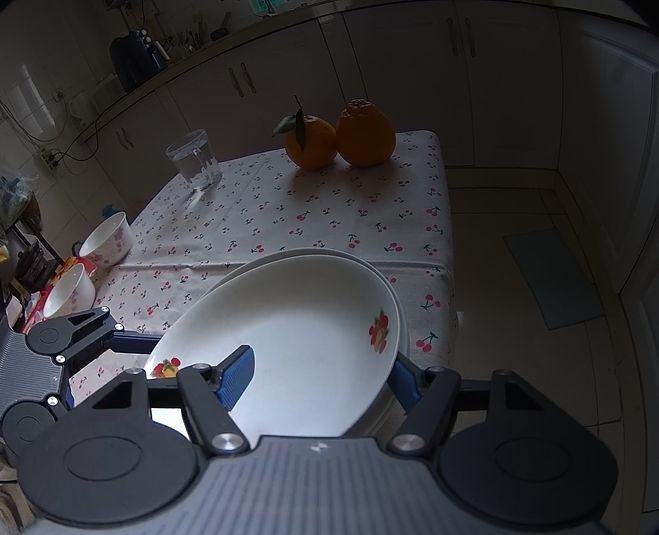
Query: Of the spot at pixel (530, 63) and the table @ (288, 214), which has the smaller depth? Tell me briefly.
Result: That's the table @ (288, 214).
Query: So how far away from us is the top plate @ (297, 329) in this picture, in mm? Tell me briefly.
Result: I'd estimate 185 mm.
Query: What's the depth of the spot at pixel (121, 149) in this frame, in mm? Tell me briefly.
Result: 1373 mm or so.
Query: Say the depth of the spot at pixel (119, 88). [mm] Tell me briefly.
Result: Somewhere near 1168 mm.
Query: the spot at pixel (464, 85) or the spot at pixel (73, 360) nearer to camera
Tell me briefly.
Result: The closer one is the spot at pixel (73, 360).
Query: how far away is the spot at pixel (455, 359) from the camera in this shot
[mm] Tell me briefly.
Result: I'd estimate 721 mm.
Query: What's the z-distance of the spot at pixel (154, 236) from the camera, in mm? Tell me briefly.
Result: Close to 454 mm.
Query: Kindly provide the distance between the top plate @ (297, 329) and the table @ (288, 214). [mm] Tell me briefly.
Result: The distance is about 214 mm.
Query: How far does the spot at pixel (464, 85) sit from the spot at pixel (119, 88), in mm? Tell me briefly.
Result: Around 1695 mm.
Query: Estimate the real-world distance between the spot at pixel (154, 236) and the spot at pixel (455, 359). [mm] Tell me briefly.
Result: ~733 mm
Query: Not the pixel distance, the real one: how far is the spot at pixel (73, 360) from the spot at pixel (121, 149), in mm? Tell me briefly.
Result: Around 1757 mm.
